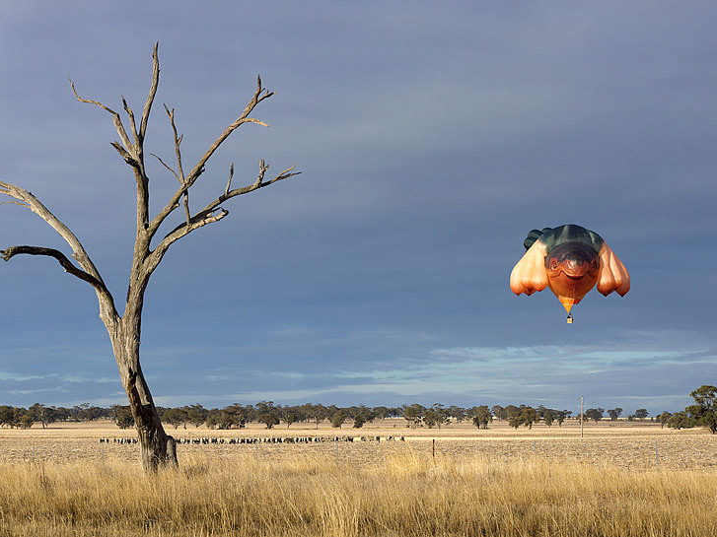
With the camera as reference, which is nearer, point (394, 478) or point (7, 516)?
point (7, 516)

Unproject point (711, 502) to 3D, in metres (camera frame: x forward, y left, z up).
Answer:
(13.33, -6.09, -4.03)

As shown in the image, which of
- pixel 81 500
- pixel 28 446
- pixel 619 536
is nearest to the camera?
pixel 619 536

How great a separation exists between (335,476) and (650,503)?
271 inches

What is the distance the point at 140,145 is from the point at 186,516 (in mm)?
8990

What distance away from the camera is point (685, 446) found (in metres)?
59.7

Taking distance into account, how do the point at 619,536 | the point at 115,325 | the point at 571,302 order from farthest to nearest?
the point at 571,302
the point at 115,325
the point at 619,536

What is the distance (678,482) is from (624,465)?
2376cm

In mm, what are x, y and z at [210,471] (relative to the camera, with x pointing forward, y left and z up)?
(16783, 3220, -4422)

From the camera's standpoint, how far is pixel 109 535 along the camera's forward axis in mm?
10368

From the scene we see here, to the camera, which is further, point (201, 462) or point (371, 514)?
point (201, 462)

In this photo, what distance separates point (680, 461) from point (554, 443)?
2570cm

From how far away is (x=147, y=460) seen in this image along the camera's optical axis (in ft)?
56.0

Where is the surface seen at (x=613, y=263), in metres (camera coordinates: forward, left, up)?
(26.12, -8.63, 0.17)

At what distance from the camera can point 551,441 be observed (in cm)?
7296

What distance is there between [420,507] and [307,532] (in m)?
2.25

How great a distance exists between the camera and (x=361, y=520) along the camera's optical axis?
1143 centimetres

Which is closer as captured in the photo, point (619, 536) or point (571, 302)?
point (619, 536)

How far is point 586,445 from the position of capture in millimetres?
62865

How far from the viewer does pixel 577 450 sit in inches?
2119

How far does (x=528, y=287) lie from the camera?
27.2 metres

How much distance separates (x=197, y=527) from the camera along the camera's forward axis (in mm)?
11224

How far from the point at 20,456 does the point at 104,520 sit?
39.8 m
